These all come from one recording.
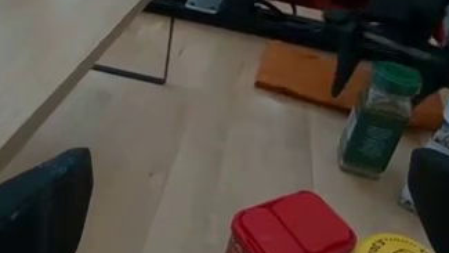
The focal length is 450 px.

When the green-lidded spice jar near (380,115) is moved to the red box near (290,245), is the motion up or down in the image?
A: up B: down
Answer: B
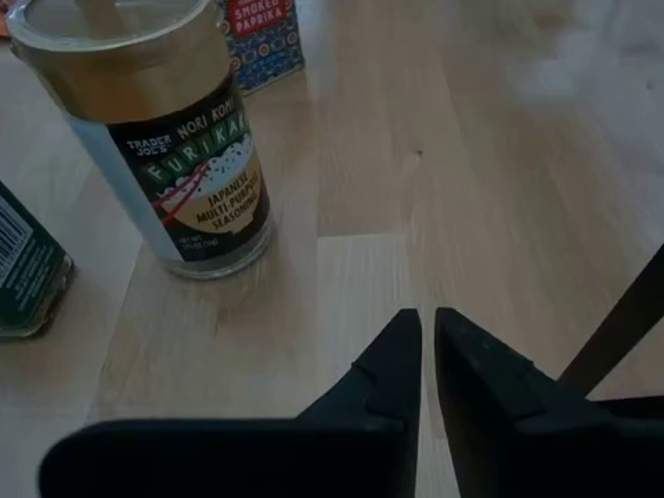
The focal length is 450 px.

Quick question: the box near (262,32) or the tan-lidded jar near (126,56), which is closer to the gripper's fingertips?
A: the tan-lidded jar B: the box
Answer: A
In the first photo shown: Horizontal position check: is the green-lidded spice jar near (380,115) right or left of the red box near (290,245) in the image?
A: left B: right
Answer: B
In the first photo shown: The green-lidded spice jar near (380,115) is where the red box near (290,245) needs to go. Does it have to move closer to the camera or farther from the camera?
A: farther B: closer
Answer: A
